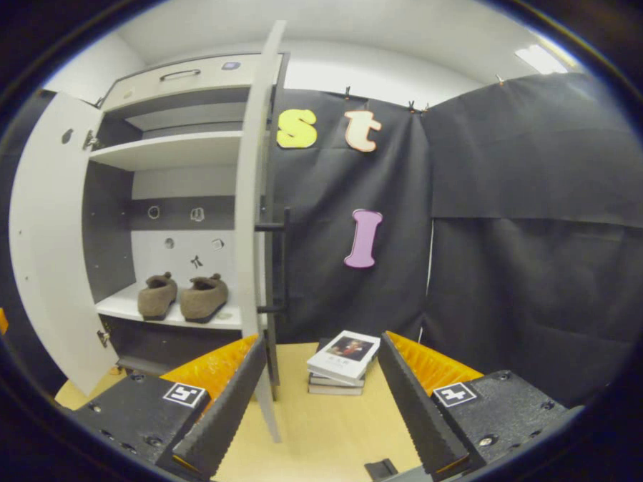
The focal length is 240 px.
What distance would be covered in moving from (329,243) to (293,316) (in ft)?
1.347

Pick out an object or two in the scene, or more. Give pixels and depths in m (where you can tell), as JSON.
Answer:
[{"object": "wooden floor", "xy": [325, 428]}, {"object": "shoes", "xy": [156, 296], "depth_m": 0.386}]

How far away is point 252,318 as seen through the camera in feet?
0.637

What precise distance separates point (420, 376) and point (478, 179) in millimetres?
985

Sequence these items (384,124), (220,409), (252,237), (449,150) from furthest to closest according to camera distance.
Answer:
1. (384,124)
2. (449,150)
3. (252,237)
4. (220,409)

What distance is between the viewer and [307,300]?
0.997m

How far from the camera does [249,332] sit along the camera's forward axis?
196 millimetres

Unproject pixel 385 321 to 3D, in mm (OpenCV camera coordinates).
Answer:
(326, 456, 1053)

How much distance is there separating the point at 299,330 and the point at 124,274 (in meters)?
0.797

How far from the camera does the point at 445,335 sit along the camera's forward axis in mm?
904

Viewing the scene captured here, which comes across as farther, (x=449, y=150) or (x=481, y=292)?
(x=449, y=150)

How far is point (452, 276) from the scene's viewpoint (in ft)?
2.987

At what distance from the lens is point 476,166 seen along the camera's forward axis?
762 millimetres

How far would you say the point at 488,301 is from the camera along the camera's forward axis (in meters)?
0.712

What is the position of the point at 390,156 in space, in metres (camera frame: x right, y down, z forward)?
(0.345, -0.485, 1.043)

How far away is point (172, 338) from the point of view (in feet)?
1.925

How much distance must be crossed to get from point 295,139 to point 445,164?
0.733 m

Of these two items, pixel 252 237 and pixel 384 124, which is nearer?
pixel 252 237
